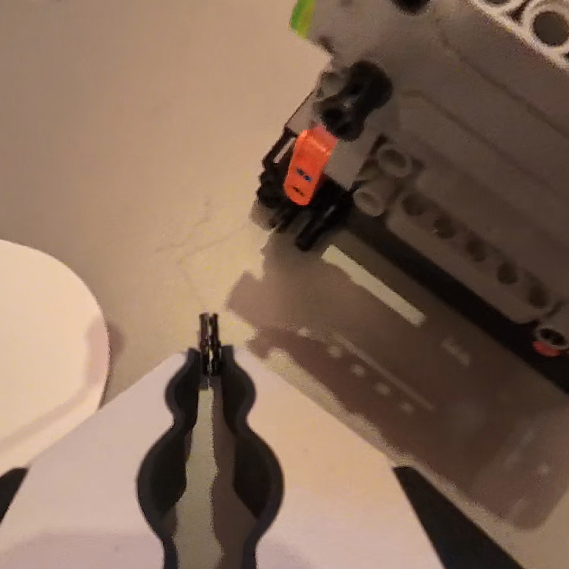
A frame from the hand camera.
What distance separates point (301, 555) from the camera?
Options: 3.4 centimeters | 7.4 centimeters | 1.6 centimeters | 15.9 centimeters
7.4 centimeters
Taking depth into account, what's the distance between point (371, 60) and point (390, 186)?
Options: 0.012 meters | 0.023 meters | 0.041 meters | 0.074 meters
0.041 meters
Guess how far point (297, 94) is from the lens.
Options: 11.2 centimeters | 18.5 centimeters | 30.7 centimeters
18.5 centimeters
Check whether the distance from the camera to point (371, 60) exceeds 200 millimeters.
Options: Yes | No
No
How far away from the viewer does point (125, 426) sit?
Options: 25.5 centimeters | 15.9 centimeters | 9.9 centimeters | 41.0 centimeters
9.9 centimeters
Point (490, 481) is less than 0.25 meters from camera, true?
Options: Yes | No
Yes
